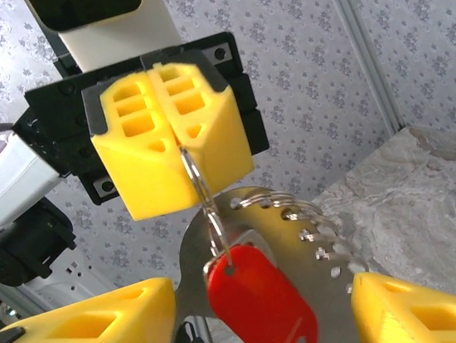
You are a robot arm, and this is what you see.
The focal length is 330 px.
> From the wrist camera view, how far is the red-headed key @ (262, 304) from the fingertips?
0.4 cm.
